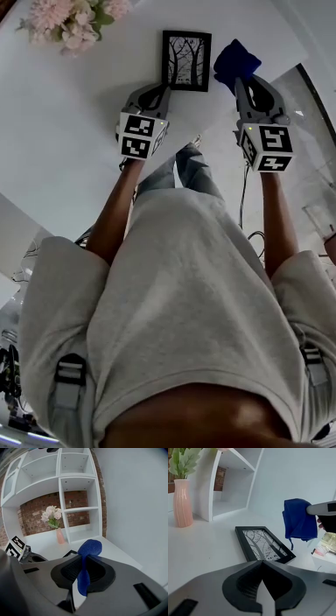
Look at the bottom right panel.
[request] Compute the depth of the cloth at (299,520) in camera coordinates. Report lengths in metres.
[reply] 0.156m
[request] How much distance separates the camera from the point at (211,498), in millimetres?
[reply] 184mm
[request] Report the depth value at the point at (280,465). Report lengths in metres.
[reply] 0.364m
